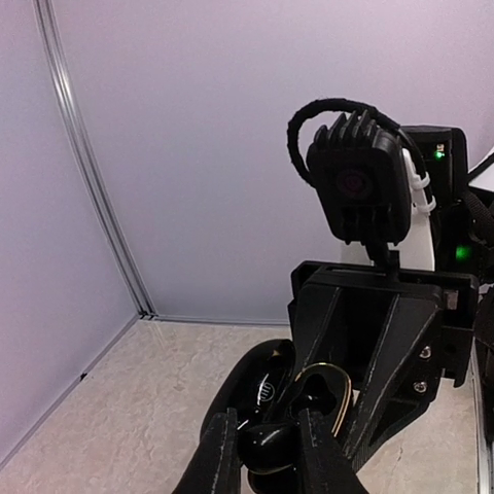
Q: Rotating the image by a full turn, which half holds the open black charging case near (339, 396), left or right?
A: right
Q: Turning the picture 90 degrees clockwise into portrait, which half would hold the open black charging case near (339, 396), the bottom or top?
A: bottom
